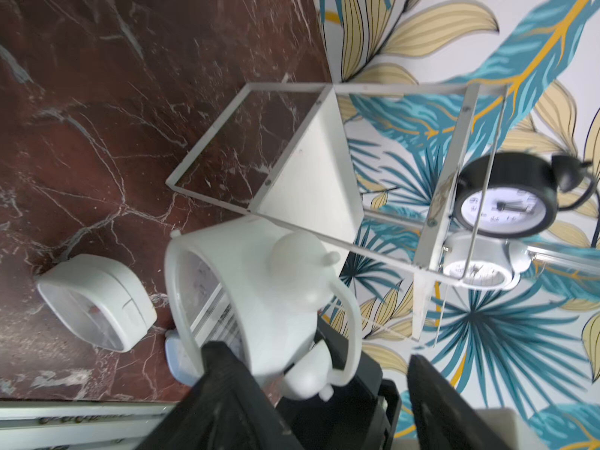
**Question:** Verify: the point at <405, 108> has smaller depth from the camera than the white bell clock @ <264, 280>.
**Answer:** Nope

**Question:** I'm trying to figure out if the point at <165, 381> or the point at <134, 81> is closer to the camera. Which? Answer in a sentence.
**Answer:** Weighing the point at <165, 381> against the point at <134, 81> for camera distance, the nearer is the point at <134, 81>.

**Question:** In three-dimensional space, how far apart are the point at <293, 291> and the point at <288, 389>? A rough figure will do. Answer in a sentence.
**Answer:** The distance separating the point at <293, 291> and the point at <288, 389> is roughly 5 centimetres.

**Question:** Is the point at <385, 176> further away from the camera than the point at <288, 389>?
**Answer:** Yep

